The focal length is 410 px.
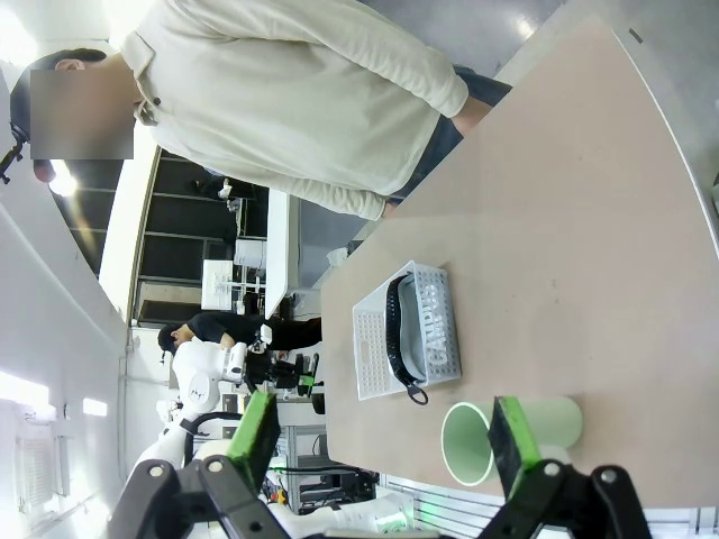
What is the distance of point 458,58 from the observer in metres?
2.020

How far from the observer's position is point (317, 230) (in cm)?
321.8

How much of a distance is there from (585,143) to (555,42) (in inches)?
53.54

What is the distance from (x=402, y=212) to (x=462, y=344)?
1.135 feet

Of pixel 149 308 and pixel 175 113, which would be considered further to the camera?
pixel 149 308

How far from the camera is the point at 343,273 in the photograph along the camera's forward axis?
1.200m

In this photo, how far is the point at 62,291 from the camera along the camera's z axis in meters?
2.856

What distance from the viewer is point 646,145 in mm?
348

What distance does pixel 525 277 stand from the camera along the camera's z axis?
528mm

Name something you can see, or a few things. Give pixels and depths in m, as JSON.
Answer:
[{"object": "cup", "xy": [557, 421], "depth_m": 0.388}, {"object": "basket", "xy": [371, 337], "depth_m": 0.902}]

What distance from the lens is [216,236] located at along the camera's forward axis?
6124 millimetres

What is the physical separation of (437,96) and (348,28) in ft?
0.614

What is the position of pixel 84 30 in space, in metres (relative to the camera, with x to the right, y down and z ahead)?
(-2.760, -2.487, 2.860)

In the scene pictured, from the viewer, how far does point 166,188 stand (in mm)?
5843

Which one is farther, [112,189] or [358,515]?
[112,189]

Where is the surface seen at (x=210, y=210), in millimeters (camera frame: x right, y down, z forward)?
(-2358, -1075, 6102)

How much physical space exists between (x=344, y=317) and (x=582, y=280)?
2.616ft

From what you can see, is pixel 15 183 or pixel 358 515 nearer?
pixel 358 515
